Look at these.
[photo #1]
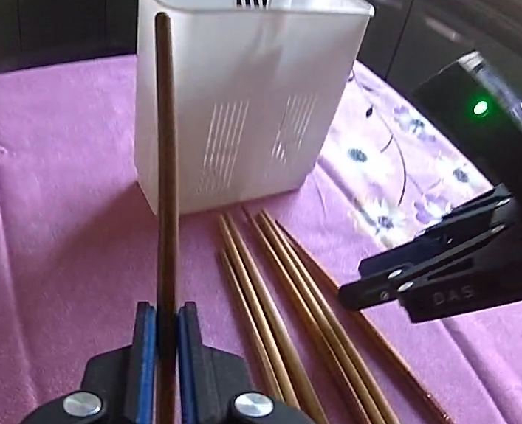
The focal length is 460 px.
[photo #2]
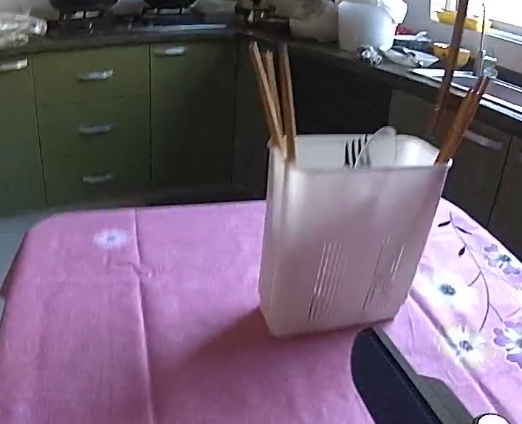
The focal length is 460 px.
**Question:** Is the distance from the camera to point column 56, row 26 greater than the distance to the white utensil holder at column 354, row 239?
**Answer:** yes

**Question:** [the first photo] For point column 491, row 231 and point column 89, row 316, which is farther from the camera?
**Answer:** point column 89, row 316

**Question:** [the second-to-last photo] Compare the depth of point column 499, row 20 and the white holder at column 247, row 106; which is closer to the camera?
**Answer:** the white holder at column 247, row 106

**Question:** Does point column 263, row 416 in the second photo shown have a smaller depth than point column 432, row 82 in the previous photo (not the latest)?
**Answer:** no

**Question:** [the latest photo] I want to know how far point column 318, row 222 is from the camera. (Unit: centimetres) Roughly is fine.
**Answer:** 33cm

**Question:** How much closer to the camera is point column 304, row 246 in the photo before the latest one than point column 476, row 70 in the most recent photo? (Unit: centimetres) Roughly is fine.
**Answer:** 106cm

